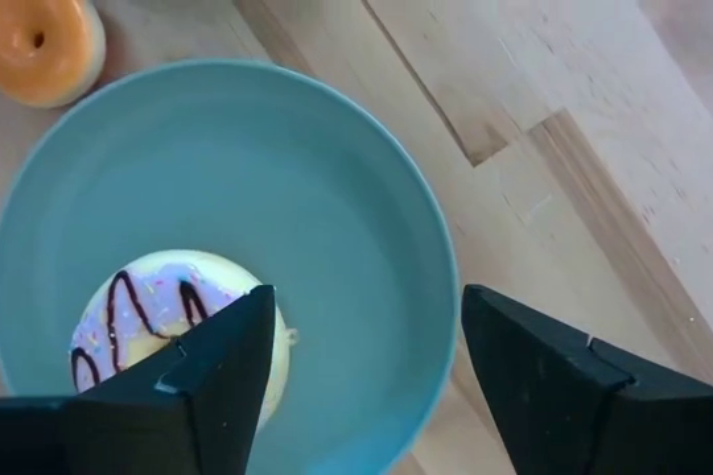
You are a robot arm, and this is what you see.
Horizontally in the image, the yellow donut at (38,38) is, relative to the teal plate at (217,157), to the left.
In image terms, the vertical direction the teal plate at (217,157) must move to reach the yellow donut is up.
